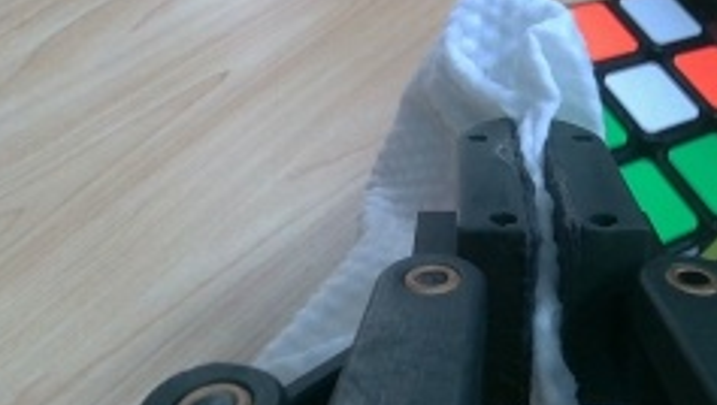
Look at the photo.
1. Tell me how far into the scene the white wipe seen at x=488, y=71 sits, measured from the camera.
approximately 104 mm
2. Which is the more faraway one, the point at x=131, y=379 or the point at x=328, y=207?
the point at x=328, y=207
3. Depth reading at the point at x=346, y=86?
approximately 282 mm
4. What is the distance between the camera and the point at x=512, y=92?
approximately 100 mm
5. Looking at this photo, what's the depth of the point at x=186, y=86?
approximately 275 mm
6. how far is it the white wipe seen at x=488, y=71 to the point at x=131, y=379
approximately 150 mm
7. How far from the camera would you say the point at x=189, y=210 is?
approximately 240 mm
